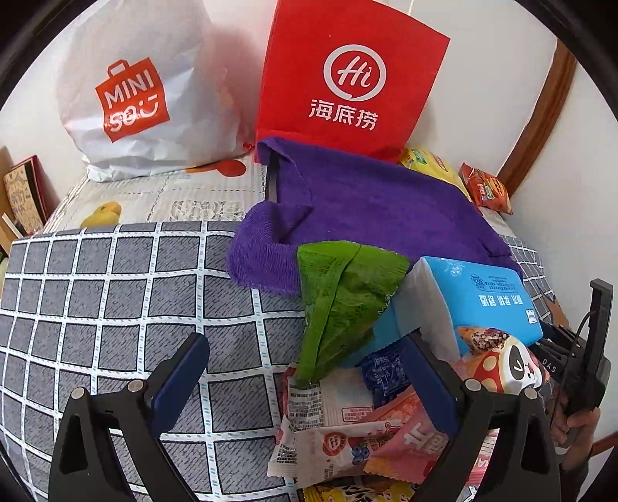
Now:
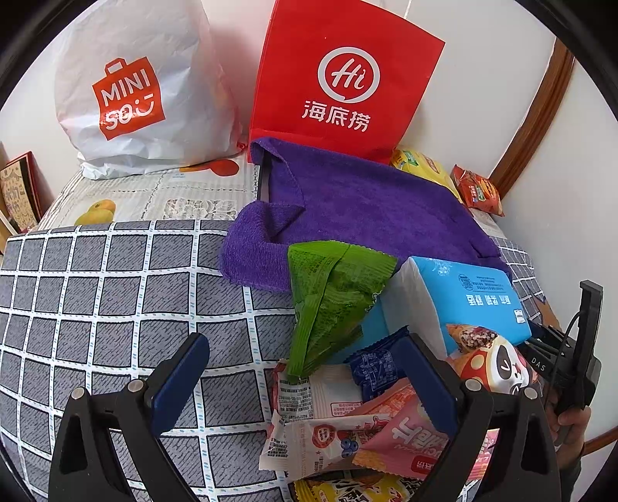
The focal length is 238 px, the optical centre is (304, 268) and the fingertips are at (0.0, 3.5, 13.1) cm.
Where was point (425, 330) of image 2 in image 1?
[437, 332]
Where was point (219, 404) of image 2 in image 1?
[227, 410]
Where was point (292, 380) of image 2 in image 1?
[302, 385]
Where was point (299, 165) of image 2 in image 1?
[307, 164]
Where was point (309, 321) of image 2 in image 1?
[321, 324]
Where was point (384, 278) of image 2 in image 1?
[397, 279]
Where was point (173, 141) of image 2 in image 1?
[178, 142]
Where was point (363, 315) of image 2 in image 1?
[376, 318]
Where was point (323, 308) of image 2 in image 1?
[334, 311]
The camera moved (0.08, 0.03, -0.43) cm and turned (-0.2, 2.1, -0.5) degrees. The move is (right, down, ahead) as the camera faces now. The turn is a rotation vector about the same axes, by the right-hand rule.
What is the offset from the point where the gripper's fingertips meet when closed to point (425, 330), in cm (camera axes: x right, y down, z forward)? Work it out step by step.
Same point in image 1: (437, 332)
Lens distortion: too large to triangulate
Estimated depth ≈ 14.3 cm
Right of the camera ≈ 8.2 cm
Down from the camera ≈ 4.2 cm
Offset = (right, down, depth) - fingertips = (8.2, 4.2, 14.3) - (0.0, 3.5, 13.1) = (8.2, 0.7, 1.2) cm
Between the fingers? no
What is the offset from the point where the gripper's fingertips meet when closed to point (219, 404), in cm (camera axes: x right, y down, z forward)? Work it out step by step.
Same point in image 1: (227, 410)
Lens distortion: too large to triangulate
Estimated depth ≈ 12.1 cm
Right of the camera ≈ -5.2 cm
Down from the camera ≈ 8.3 cm
Offset = (right, down, depth) - fingertips = (-5.2, 8.3, 12.1) - (0.0, 3.5, 13.1) = (-5.2, 4.8, -1.0) cm
Between the fingers? no
